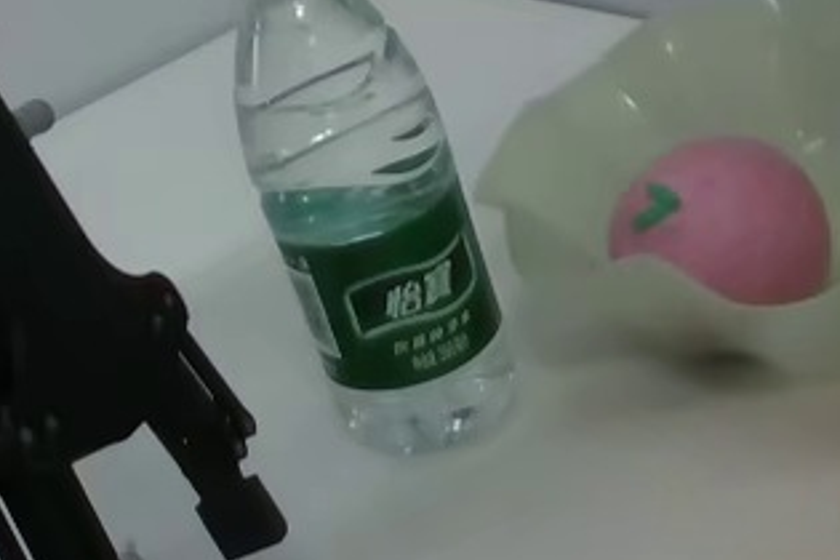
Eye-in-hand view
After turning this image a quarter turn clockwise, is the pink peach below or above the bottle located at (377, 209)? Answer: below
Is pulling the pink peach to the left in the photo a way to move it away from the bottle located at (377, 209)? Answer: no
